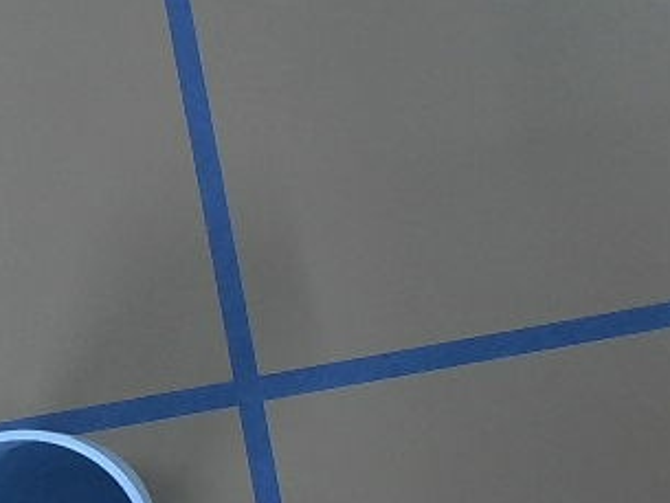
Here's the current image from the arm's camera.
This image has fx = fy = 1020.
If I'm looking through this camera, how far away is pixel 512,192, in cm? Format: JSON
Answer:
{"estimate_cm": 42.1}
Depth of pixel 238,207 from the viewer, in cm? Format: JSON
Answer:
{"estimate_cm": 40.9}
From this vantage point, how far off is pixel 392,179, in cm? Format: JSON
Answer:
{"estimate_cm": 41.7}
